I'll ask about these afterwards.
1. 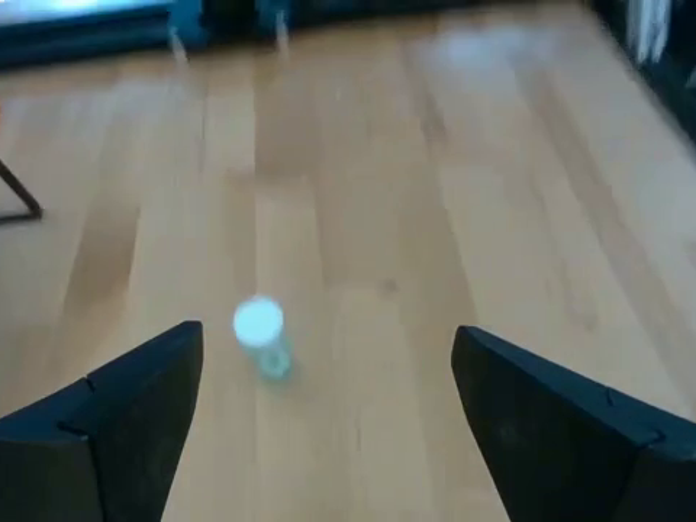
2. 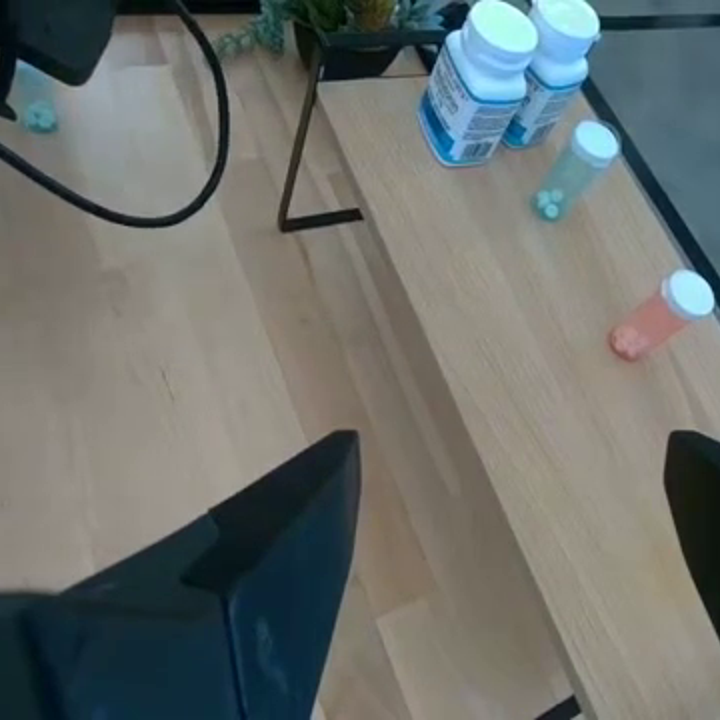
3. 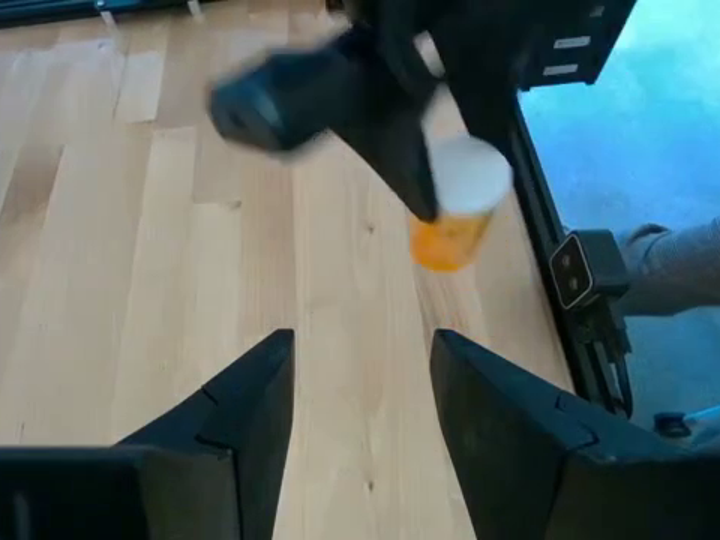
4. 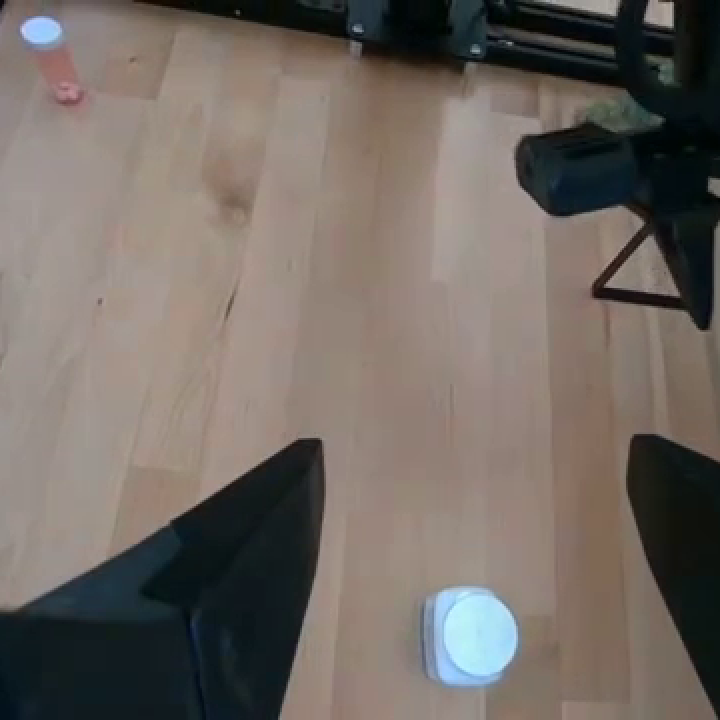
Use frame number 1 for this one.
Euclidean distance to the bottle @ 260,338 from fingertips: 134 millimetres
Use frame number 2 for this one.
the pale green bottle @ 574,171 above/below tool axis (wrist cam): Up: 23 millimetres
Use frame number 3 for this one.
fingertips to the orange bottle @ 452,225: 139 millimetres
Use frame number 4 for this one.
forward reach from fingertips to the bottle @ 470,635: 157 millimetres
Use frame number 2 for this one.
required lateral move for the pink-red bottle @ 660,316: Right
